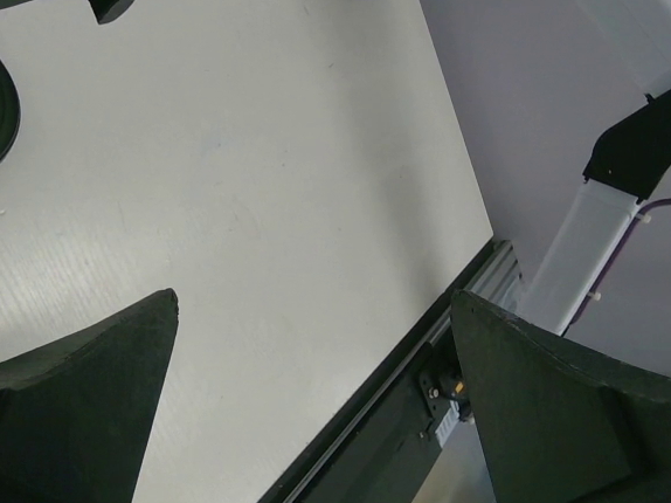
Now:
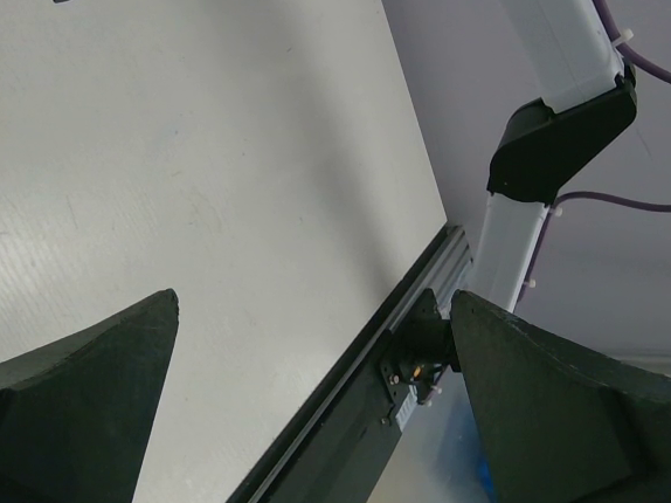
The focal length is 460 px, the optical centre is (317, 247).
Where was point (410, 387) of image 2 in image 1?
[452, 403]
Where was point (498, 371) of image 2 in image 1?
on the gripper
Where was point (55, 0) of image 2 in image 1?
[99, 22]
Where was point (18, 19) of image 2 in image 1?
[81, 45]
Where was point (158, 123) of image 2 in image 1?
[203, 136]
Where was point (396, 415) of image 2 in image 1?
[436, 430]
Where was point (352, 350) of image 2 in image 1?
[390, 361]
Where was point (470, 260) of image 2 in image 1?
[519, 275]
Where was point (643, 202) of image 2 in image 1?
out of view
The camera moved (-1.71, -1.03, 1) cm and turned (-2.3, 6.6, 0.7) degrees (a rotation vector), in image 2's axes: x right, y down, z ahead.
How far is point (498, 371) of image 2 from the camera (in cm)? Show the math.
Match in image 1: it moves with the camera, so can't triangulate
Depth ≈ 10.9 cm
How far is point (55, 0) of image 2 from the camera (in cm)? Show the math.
Match in image 1: (99, 22)
Lens distortion: small
With the camera's turn undone = (99, 22) rotated by (2.3, -6.6, -0.7) degrees = (21, -14)
Disparity in x = 21 − 55 = -34 px
Pixels from centre = 21 − 317 = -296 px
Depth = (focal length × move right − pixels from centre × move ahead) ÷ disparity = (460 × (-1.71) − (-296) × 1) ÷ (-34) = (-786.6 − (-296)) ÷ (-34) = -490.6 ÷ (-34) = 14.4 cm
